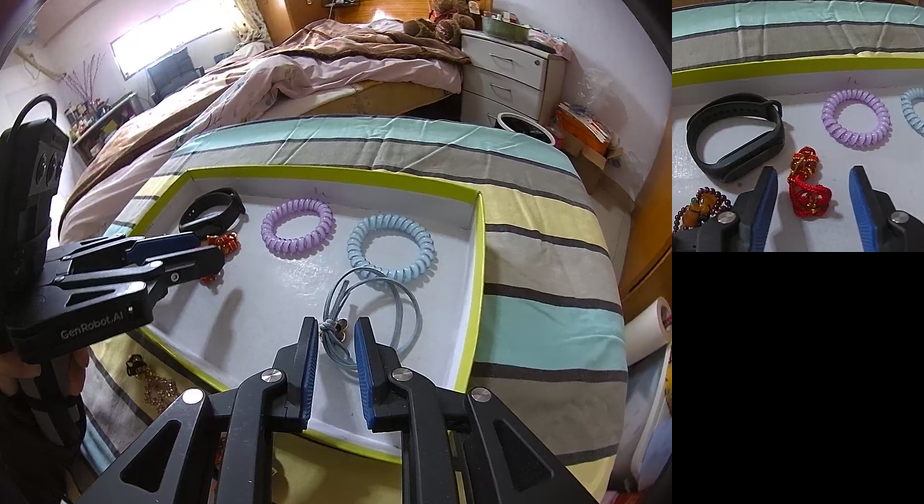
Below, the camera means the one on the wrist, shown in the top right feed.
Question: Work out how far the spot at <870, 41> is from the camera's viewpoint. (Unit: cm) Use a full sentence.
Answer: Seen from the camera, the spot at <870, 41> lies at a depth of 23.8 cm.

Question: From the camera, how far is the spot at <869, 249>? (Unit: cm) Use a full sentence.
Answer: Seen from the camera, the spot at <869, 249> lies at a depth of 7.3 cm.

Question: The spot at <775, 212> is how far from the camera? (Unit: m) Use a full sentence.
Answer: Measured from the camera, the spot at <775, 212> is 0.130 m away.

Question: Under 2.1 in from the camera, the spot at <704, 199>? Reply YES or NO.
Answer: NO.

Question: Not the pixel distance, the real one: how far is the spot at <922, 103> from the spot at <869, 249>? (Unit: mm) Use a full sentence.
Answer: The 3D distance between the spot at <922, 103> and the spot at <869, 249> comes to 160 mm.

